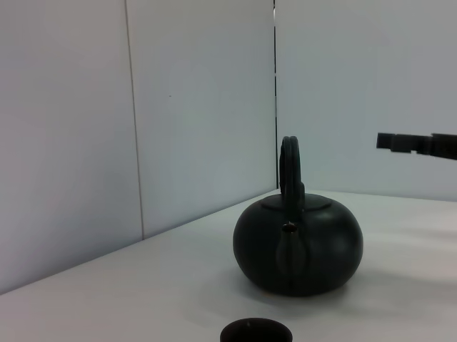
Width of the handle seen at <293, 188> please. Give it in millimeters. 21 mm
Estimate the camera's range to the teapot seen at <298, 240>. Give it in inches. 15.5 in
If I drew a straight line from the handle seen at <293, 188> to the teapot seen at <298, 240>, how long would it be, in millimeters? 56 mm
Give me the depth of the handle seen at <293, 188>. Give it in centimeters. 42.5 cm
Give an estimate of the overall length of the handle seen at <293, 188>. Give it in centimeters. 8.5 cm
